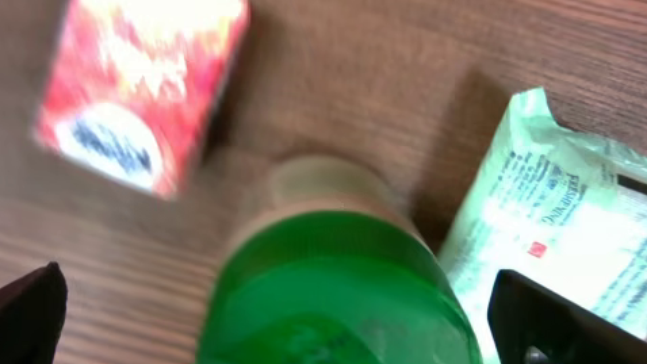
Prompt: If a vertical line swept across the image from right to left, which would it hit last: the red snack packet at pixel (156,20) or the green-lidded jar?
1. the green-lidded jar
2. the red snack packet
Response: 2

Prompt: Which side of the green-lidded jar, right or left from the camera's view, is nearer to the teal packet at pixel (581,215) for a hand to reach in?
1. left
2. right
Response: 2

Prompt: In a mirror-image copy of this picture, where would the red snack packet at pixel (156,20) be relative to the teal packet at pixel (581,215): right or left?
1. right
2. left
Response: 1

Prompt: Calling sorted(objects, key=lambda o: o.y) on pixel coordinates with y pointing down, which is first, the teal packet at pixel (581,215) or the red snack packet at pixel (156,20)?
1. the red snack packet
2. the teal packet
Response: 1

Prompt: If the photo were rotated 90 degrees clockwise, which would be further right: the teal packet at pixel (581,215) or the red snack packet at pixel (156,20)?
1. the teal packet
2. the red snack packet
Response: 2

